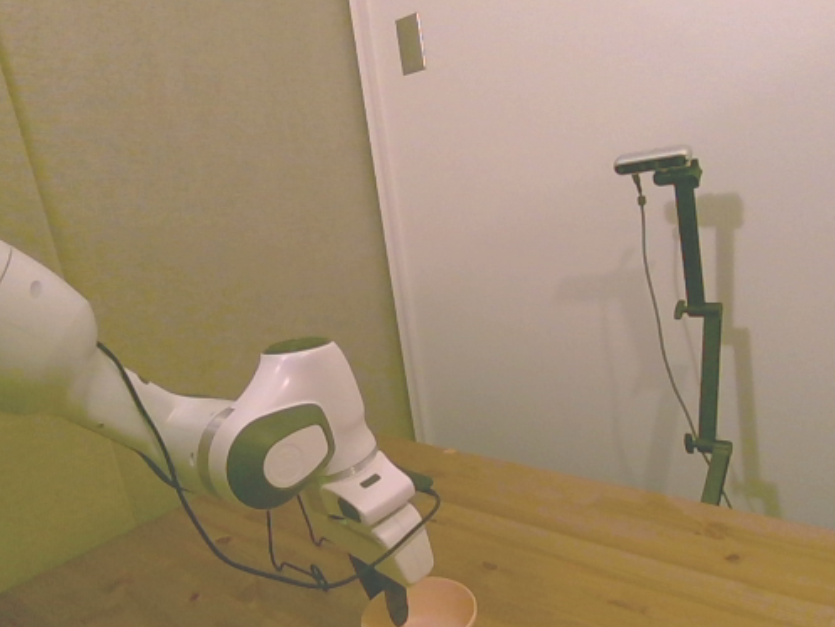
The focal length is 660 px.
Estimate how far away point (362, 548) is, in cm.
69.9
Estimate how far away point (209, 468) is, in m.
0.57
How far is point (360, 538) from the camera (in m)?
0.69
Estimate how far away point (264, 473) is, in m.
0.56
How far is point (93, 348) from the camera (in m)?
0.48
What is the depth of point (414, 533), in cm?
64.5
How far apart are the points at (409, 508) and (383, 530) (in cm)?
3.5
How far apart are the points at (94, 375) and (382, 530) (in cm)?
29.1
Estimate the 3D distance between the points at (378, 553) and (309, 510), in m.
0.14
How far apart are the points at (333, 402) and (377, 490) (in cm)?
9.6
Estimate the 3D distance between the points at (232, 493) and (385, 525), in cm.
15.1
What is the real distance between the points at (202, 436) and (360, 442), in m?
0.15
